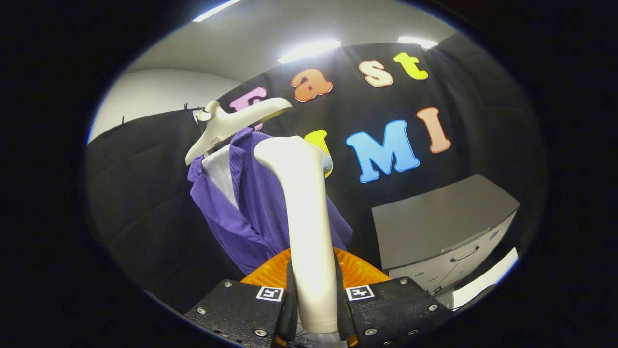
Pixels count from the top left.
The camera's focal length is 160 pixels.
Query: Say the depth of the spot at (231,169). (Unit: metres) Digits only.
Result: 0.306
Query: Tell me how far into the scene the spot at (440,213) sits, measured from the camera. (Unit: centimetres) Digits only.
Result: 36.9
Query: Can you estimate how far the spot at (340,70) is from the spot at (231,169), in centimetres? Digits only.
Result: 84.8
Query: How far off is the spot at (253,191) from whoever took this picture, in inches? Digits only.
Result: 12.6
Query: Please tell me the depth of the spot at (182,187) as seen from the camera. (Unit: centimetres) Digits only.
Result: 71.0
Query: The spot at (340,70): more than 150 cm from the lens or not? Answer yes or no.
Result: No
